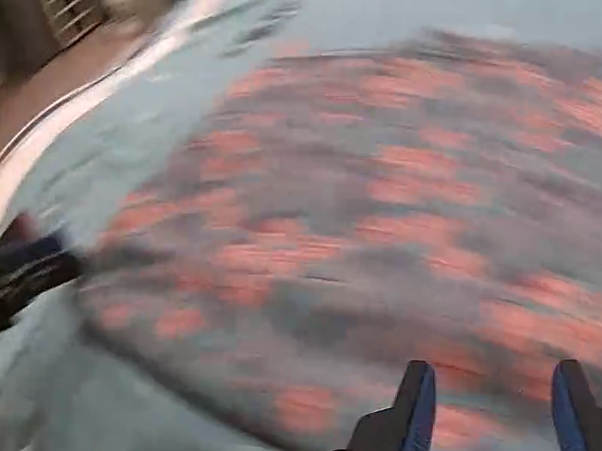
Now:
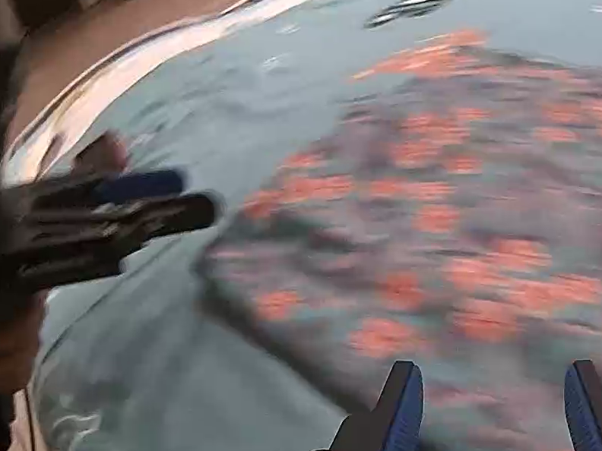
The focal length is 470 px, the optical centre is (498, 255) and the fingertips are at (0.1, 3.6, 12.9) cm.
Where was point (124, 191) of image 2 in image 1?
[14, 258]
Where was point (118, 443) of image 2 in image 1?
out of view
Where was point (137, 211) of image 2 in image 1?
[23, 274]
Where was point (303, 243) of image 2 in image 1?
[135, 264]
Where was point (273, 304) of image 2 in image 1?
[115, 318]
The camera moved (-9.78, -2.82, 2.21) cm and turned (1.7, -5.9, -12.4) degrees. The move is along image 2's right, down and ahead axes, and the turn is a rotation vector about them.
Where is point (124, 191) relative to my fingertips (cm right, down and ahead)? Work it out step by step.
Match in image 1: (14, 258)
Lens distortion: too large to triangulate
Estimated depth ≈ 20.8 cm
Right of the camera ≈ -21.9 cm
Down from the camera ≈ -3.8 cm
Offset = (right, down, depth) - fingertips = (-21.9, -3.8, 20.8) - (0.1, 3.6, 12.9) = (-22.0, -7.4, 7.9) cm
Between the fingers? no
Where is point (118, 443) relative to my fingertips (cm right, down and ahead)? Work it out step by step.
Match in image 1: out of view, so can't triangulate
Estimated depth ≈ 16.7 cm
Right of the camera ≈ -19.5 cm
Down from the camera ≈ 9.6 cm
Offset = (right, down, depth) - fingertips = (-19.5, 9.6, 16.7) - (0.1, 3.6, 12.9) = (-19.6, 6.0, 3.8) cm
Between the fingers? no
